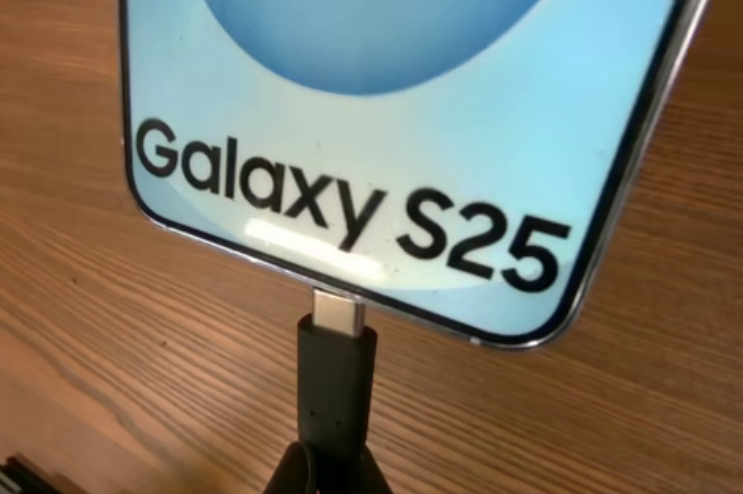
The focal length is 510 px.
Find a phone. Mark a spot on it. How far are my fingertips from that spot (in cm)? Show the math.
Where the fingertips would meet: pixel (329, 467), depth: about 9.5 cm
Phone: pixel (389, 142), depth: about 6.2 cm
Ahead = object depth - fingertip depth = 6.2 - 9.5 = -3.3 cm
Right of the fingertips: about 0.7 cm
Down from the fingertips: about -5.2 cm
Straight-line distance = sqrt(ahead^2 + right^2 + down^2) = sqrt((-3.3)^2 + 0.7^2 + (-5.2)^2) = 6.2 cm
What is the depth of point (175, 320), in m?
0.356
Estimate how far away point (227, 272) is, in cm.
33.1
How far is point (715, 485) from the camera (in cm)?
21.9
